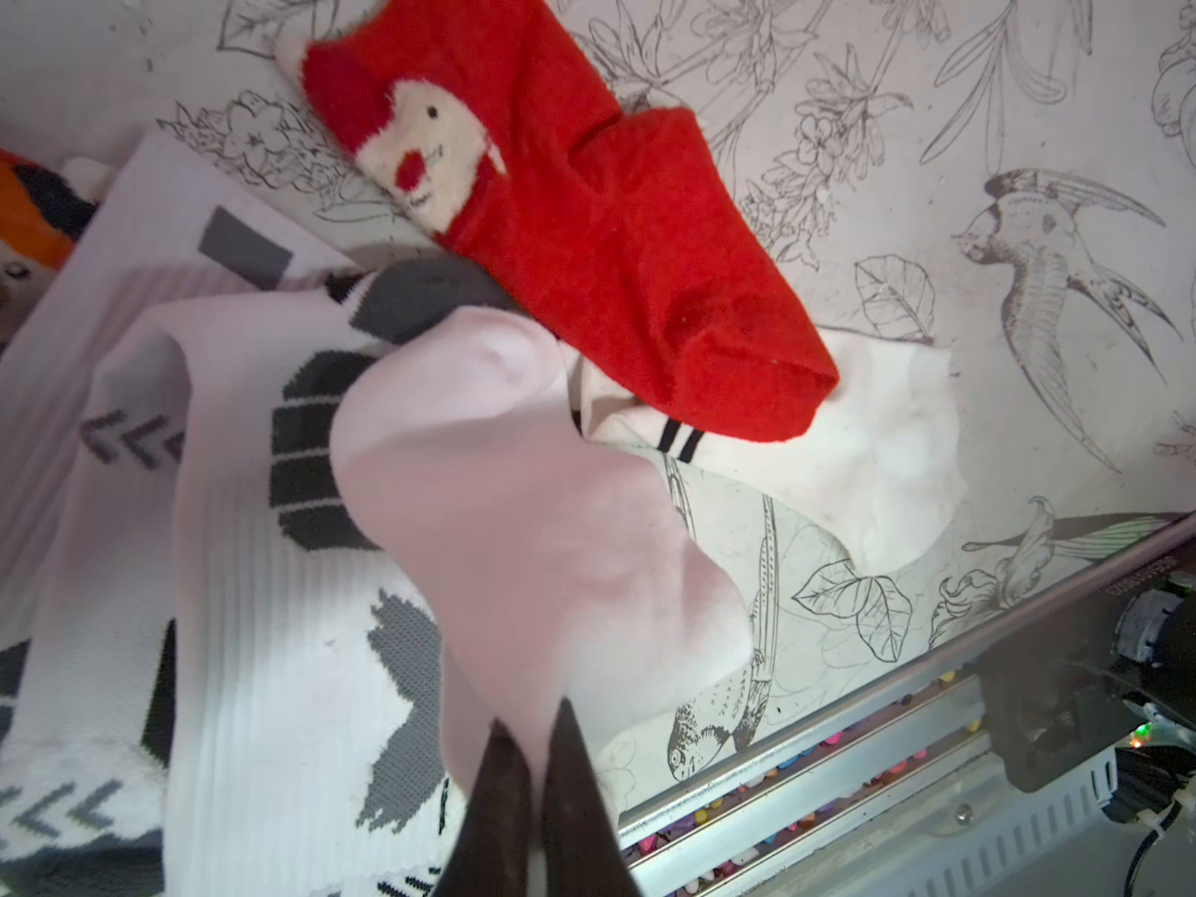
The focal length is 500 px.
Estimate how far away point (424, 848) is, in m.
0.173
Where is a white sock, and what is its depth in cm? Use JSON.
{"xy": [868, 475], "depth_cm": 21.6}
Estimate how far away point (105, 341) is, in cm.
13.0
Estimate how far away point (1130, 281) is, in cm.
24.2
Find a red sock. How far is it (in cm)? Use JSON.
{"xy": [460, 95], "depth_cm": 16.5}
